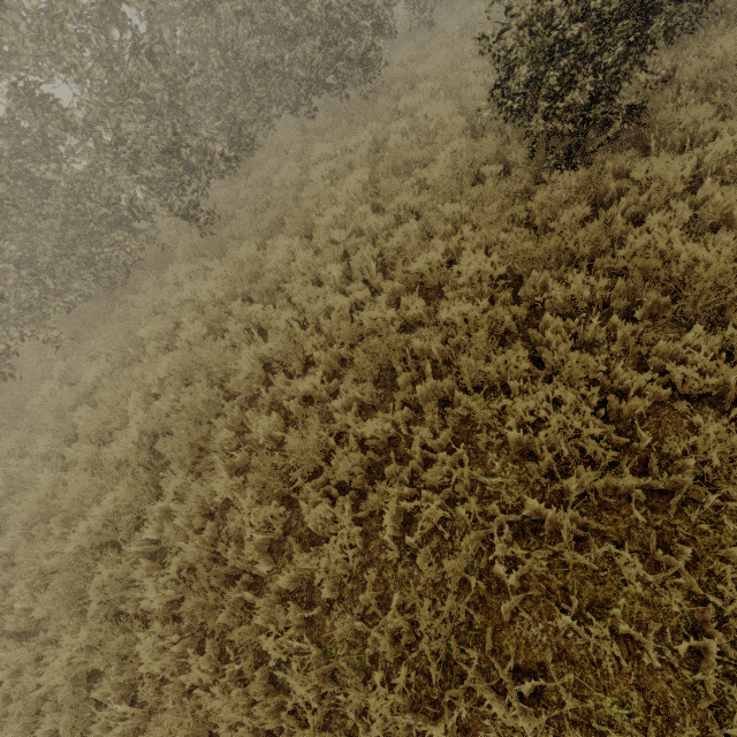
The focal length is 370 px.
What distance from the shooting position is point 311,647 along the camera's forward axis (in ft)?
11.6

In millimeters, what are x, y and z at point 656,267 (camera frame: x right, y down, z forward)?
(3174, -1109, 4055)

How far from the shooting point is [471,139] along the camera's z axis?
25.8 feet

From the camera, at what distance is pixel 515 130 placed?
7.27m

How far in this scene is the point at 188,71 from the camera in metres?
8.08

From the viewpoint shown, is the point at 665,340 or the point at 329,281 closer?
the point at 665,340

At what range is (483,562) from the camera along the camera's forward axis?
349 centimetres

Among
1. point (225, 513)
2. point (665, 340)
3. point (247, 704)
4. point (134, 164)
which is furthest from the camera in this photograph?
point (134, 164)

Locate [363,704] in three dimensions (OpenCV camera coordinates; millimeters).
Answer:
(-43, 2816, 3092)

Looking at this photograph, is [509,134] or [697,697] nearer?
[697,697]

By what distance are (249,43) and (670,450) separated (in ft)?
36.6

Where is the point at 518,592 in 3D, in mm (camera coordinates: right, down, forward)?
(1388, 2069, 3404)

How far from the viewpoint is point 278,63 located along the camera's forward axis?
9414 millimetres

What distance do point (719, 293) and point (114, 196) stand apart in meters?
11.1

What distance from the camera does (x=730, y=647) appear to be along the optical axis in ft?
8.35

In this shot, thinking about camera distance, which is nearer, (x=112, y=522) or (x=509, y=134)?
(x=112, y=522)

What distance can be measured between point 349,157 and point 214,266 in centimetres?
444

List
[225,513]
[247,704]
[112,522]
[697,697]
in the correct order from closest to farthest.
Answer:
[697,697], [247,704], [225,513], [112,522]

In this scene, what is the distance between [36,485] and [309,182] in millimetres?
8323

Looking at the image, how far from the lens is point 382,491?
4.21 metres

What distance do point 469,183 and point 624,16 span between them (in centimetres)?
280

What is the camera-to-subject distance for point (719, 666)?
8.36 ft

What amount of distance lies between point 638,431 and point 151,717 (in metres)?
5.94
